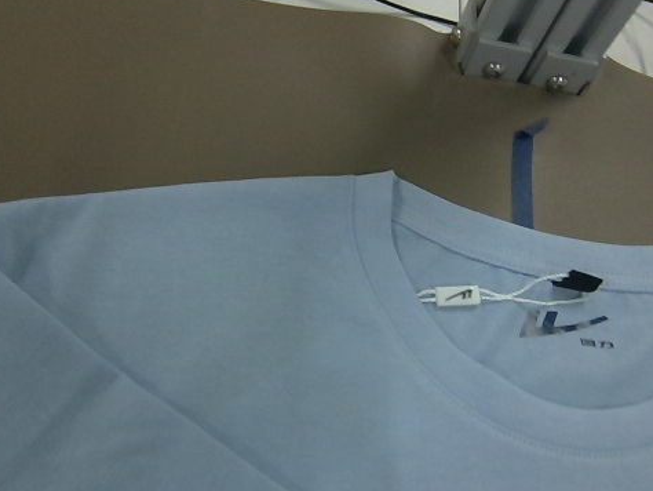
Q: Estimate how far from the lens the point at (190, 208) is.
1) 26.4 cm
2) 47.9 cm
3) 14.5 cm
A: 1)
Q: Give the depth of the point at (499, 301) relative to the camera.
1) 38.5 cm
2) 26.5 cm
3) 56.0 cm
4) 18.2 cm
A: 2)
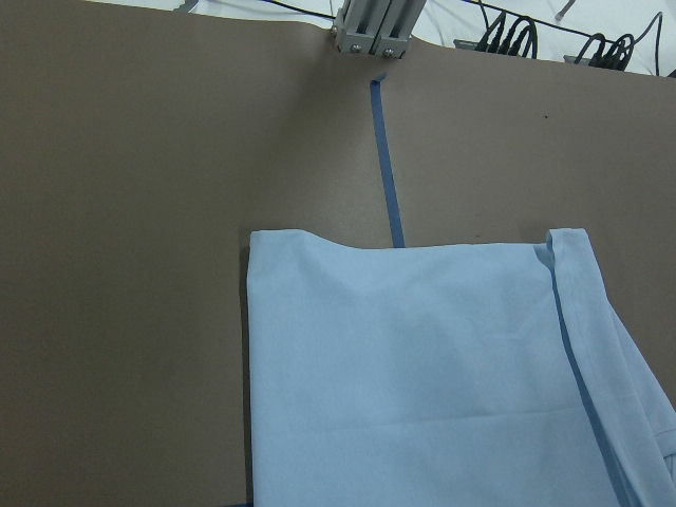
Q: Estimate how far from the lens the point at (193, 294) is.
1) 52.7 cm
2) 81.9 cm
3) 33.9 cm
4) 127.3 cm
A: 3)
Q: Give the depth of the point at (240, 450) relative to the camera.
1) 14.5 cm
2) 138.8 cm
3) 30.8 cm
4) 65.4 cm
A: 3)
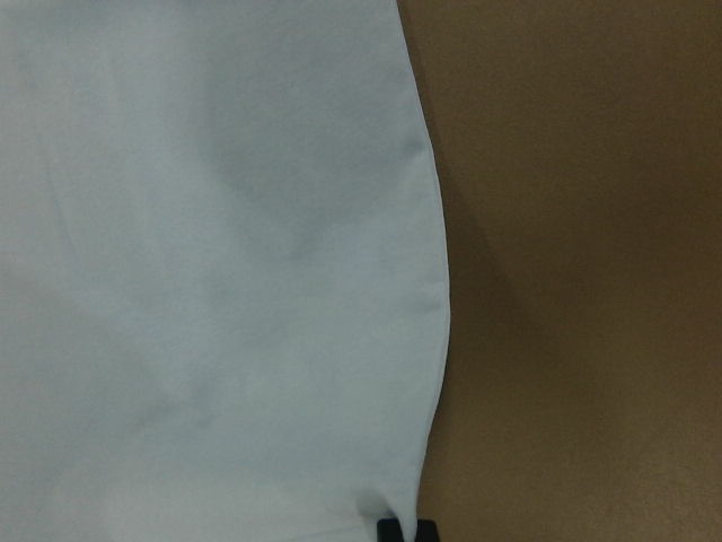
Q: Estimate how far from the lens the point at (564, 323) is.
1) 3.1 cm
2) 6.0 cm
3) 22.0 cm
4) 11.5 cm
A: 3)
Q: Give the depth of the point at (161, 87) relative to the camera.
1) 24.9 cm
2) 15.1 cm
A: 1)
